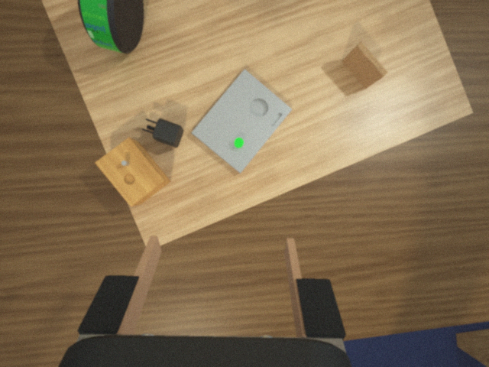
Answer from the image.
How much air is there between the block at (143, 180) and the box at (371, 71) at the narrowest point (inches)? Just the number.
11.1
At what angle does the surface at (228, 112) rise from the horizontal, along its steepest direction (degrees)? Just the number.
0
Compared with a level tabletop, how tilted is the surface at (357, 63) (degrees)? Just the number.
90
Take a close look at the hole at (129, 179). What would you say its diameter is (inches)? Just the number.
0.5
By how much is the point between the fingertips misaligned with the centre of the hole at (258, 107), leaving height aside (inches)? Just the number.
5.5
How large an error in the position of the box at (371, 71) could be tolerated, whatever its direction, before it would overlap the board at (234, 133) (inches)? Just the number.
3.9
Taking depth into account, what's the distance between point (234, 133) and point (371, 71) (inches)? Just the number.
7.5
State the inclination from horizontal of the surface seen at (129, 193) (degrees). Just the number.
0
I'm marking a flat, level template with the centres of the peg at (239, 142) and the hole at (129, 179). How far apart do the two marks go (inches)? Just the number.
5.3
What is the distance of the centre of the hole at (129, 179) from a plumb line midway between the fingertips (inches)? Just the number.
4.4
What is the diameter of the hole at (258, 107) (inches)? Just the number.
1.0
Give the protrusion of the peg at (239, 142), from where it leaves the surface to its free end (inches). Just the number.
0.3
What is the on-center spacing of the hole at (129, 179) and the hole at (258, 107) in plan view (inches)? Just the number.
7.0
